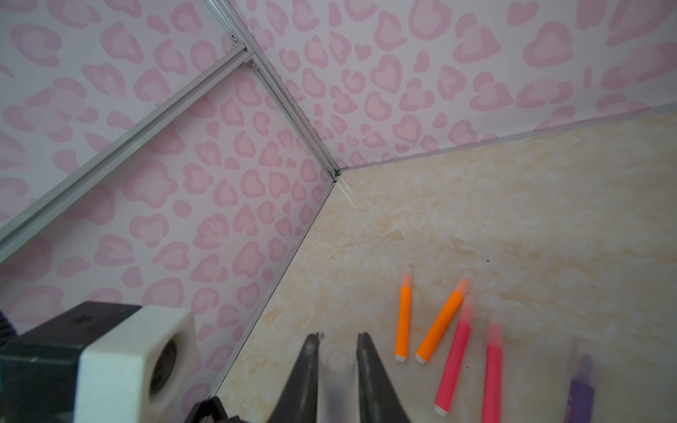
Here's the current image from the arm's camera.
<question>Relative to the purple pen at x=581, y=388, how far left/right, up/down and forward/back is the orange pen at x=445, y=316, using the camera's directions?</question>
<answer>3.1 inches left / 0.8 inches up / 3.9 inches forward</answer>
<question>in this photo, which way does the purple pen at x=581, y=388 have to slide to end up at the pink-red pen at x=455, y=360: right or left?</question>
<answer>left</answer>
